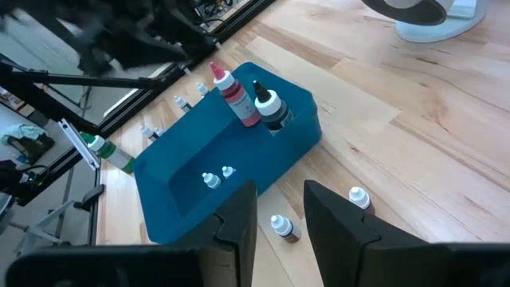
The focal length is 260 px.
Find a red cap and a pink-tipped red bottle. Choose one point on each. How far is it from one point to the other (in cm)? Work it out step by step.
Red cap: at (218, 72), depth ~ 36.9 cm
Pink-tipped red bottle: at (236, 96), depth ~ 38.7 cm
Gap across the image ~ 4.0 cm
Depth gap = 38.7 - 36.9 = 1.8 cm
Distance = sqrt(gap across the image**2 + depth gap**2) = sqrt(4.0**2 + 1.8**2) = 4.4 cm
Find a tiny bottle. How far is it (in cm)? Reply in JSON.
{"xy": [288, 230], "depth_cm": 26.2}
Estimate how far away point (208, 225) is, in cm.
6.8
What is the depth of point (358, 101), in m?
0.35
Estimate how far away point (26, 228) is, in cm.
203.2
